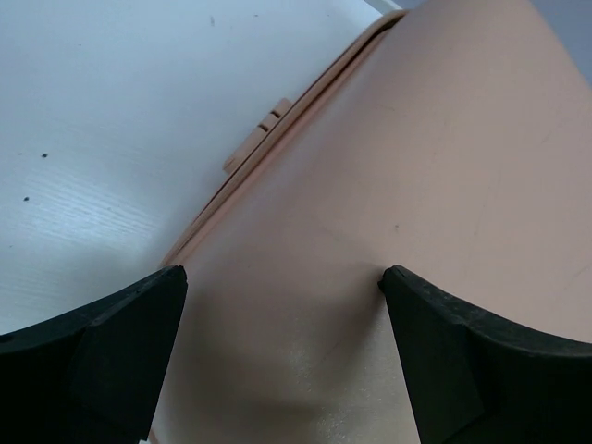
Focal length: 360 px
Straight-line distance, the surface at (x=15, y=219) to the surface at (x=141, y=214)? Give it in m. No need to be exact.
About 0.09 m
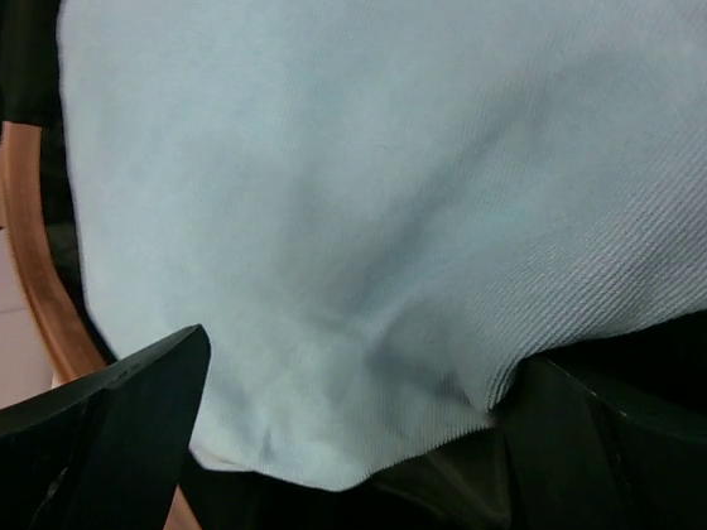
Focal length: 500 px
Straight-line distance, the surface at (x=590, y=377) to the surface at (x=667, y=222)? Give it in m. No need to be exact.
About 0.03 m
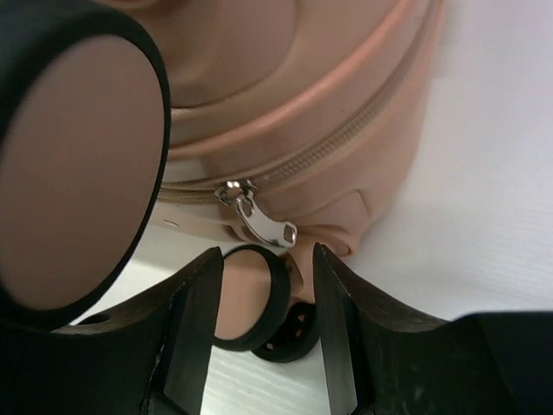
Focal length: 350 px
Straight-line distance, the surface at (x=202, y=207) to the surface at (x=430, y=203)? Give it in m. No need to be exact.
About 0.14 m
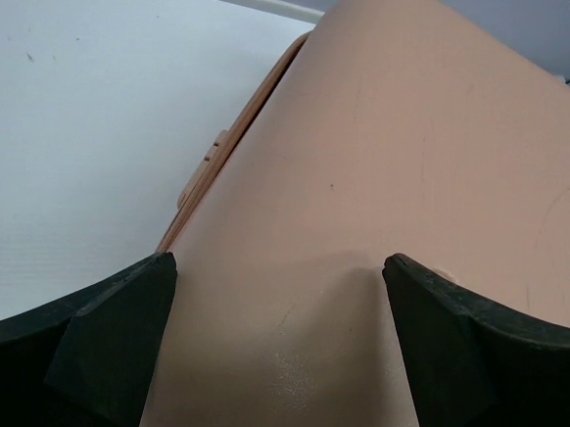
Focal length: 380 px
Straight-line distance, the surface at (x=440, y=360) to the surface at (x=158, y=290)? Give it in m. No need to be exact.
About 0.09 m
